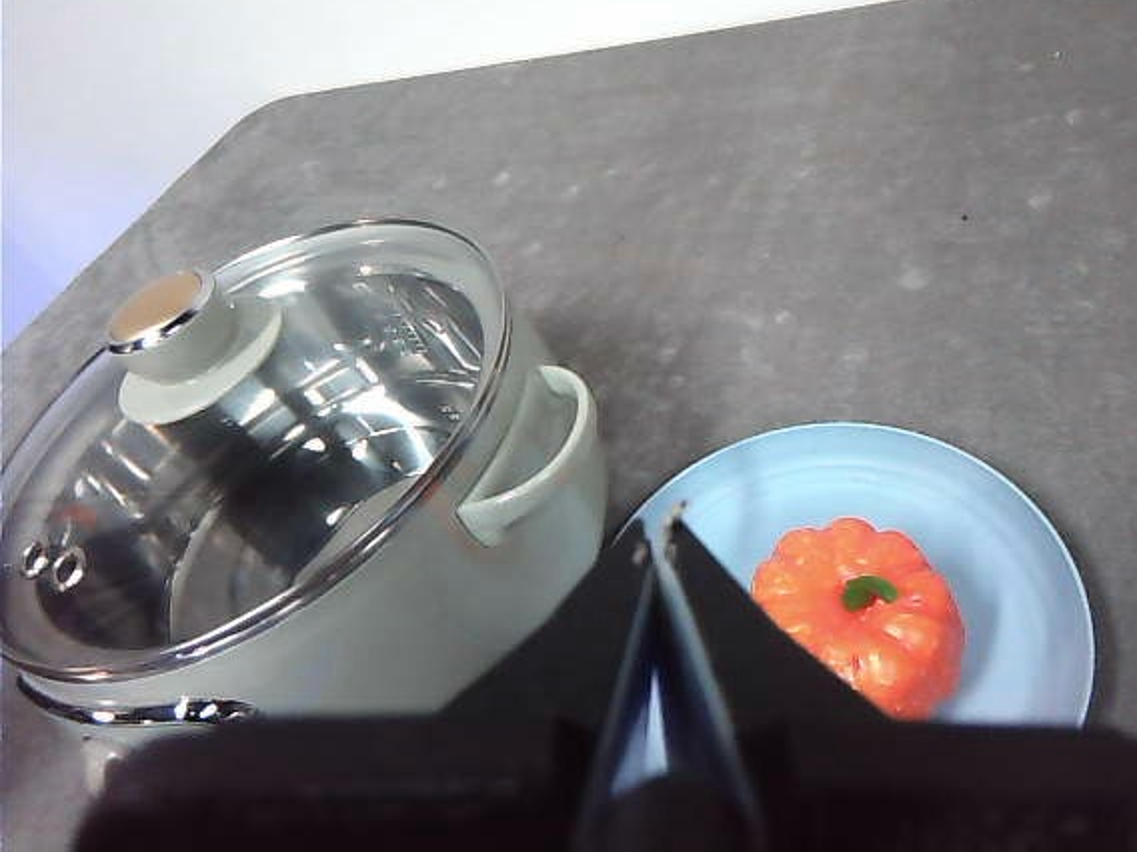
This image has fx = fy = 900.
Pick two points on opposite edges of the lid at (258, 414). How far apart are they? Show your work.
Real size ≈ 23.4 cm
Endpoints: (34, 670), (425, 225)
Size in the image = √((425 - 34)² + (670 - 225)²) = 592 px
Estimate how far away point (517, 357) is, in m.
0.358
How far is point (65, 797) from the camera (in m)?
0.437
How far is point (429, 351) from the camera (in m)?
0.448
